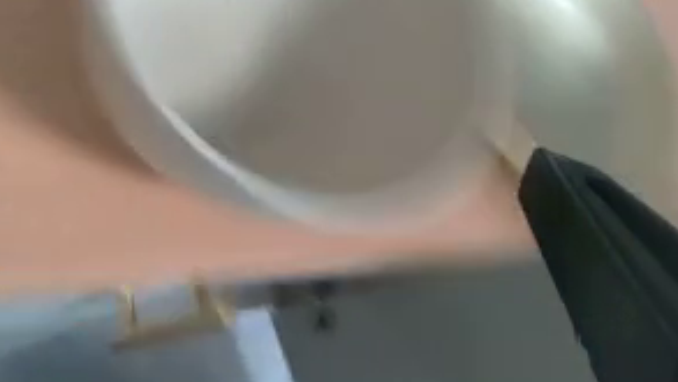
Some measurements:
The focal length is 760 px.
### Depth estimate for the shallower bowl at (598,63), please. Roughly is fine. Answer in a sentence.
From the lens, the shallower bowl at (598,63) is about 41 cm away.

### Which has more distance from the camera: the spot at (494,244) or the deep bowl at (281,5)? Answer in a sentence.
Of the deep bowl at (281,5) and the spot at (494,244), the more distant from the viewpoint is the spot at (494,244).

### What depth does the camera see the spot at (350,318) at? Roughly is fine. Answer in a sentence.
Measured from the camera, the spot at (350,318) is 90 cm away.

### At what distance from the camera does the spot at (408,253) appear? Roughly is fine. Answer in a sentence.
Measured from the camera, the spot at (408,253) is 29 cm away.

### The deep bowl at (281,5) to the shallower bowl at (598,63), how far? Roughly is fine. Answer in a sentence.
The segment joining the deep bowl at (281,5) and the shallower bowl at (598,63) has a length of 21 cm.

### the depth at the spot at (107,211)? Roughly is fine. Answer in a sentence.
From the lens, the spot at (107,211) is about 21 cm away.

